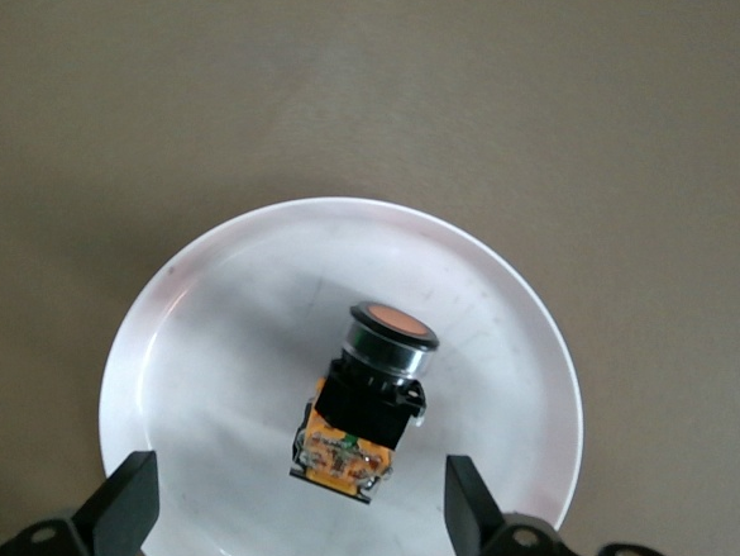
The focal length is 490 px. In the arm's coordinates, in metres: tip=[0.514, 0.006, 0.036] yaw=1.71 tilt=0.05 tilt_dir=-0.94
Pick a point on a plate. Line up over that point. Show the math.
Plate: at (223, 399)
Going straight down, the gripper lands at: (310, 445)
Gap right in the picture: about -0.038 m
Gap up in the picture: about 0.008 m
Picture right, in the arm's axes = (cos(yaw), sin(yaw)) = (cos(1.71), sin(1.71)) = (-0.139, 0.990)
Picture up, in the arm's axes = (-sin(yaw), cos(yaw)) = (-0.990, -0.139)
Move = gap right * picture right + gap up * picture up = -0.038 * (-0.139, 0.990) + 0.008 * (-0.990, -0.139) = (-0.003, -0.039) m
Goal = tip + move = (0.514, 0.006) + (-0.003, -0.039) = (0.511, -0.033) m
Distance to move = sqrt((-0.003)^2 + (-0.039)^2) = 0.039 m
Lined up already (within 0.02 m)? 0.039 >= 0.02, so no
